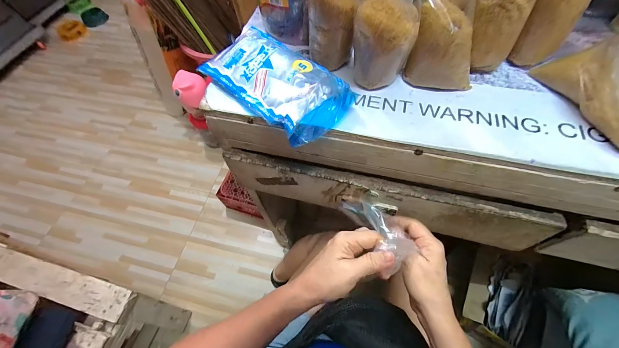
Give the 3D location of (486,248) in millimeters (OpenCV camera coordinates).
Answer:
(538, 225, 791)

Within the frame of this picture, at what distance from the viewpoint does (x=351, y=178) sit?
14.89 inches

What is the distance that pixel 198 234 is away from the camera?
1054 mm

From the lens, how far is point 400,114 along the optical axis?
31.7 cm

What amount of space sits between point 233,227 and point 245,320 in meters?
0.799

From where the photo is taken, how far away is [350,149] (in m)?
0.336

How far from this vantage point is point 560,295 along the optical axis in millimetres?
509

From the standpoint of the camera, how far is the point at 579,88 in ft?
0.954

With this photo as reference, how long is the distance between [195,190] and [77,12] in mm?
1896

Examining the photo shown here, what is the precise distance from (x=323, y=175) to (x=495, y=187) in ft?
0.711

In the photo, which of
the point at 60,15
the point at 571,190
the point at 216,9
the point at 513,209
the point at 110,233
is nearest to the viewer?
the point at 571,190

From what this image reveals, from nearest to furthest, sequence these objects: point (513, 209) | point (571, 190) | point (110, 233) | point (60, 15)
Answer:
point (571, 190) → point (513, 209) → point (110, 233) → point (60, 15)

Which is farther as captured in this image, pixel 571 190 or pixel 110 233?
pixel 110 233

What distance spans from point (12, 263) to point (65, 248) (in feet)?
1.399

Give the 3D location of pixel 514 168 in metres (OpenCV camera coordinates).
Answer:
(0.225, -0.007, 0.286)

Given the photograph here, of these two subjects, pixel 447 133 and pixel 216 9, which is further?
pixel 216 9

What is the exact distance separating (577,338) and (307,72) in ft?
2.094

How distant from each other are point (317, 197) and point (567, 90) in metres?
0.343

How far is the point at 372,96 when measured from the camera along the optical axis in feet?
1.090

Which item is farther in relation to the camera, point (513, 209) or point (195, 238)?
point (195, 238)

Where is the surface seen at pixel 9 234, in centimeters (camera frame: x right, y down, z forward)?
(-125.3, 25.5, 108.8)

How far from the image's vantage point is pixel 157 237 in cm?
104.2

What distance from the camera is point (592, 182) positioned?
270mm
